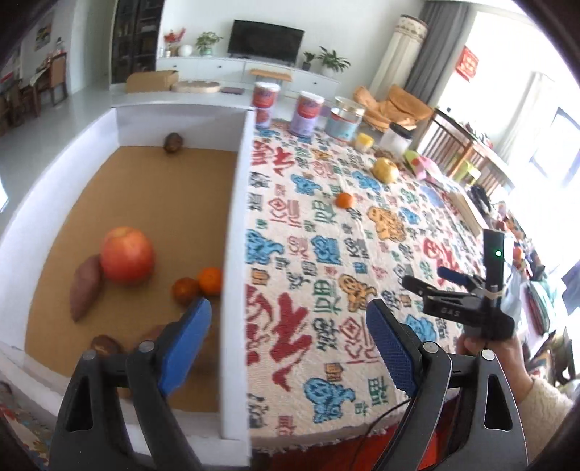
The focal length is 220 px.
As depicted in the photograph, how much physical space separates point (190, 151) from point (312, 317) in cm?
37.0

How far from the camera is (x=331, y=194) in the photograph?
0.416 m

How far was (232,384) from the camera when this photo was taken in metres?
0.112

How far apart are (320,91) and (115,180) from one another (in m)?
2.753

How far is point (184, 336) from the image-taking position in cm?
7.9

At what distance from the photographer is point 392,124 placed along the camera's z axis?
0.537m

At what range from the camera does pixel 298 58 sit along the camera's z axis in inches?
81.42

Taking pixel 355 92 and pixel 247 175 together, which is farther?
pixel 355 92

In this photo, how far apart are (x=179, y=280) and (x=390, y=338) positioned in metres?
0.204

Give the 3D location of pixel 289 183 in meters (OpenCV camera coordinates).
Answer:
(0.005, -0.104, 0.403)

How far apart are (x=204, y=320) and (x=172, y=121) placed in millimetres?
404

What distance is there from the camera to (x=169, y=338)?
74 millimetres

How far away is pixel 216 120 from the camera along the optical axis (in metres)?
0.361

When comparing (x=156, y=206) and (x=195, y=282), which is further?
(x=156, y=206)

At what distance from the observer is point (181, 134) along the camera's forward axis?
1.215 ft

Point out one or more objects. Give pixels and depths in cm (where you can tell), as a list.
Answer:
- white box [235, 224]: 18.7 cm
- sweet potato [85, 291]
- dark red fruit [186, 290]: 20.8 cm
- brown fruit [173, 142]: 35.7 cm
- red apple [127, 259]: 18.2 cm

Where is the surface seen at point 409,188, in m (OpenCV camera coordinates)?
(0.337, -0.141, 0.539)

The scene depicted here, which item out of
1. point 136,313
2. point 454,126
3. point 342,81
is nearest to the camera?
point 136,313
